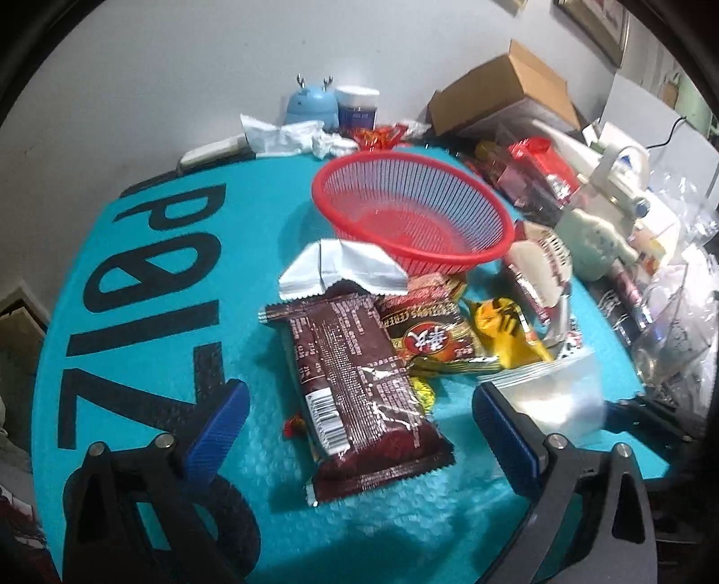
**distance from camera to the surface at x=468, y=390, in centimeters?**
17.6 centimeters

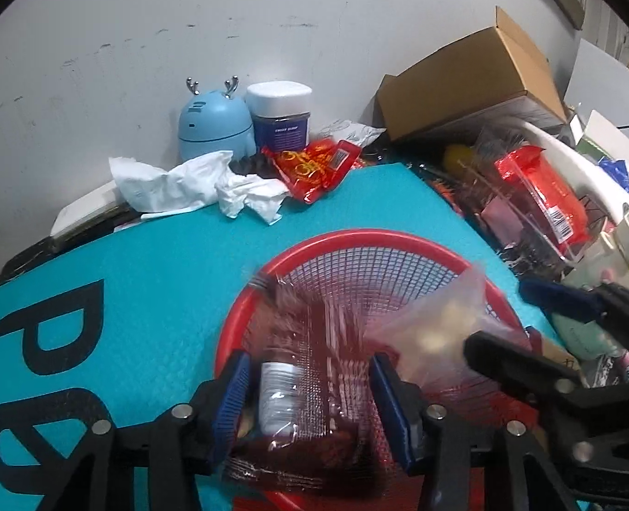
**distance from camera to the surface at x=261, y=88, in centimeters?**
28.3 centimeters

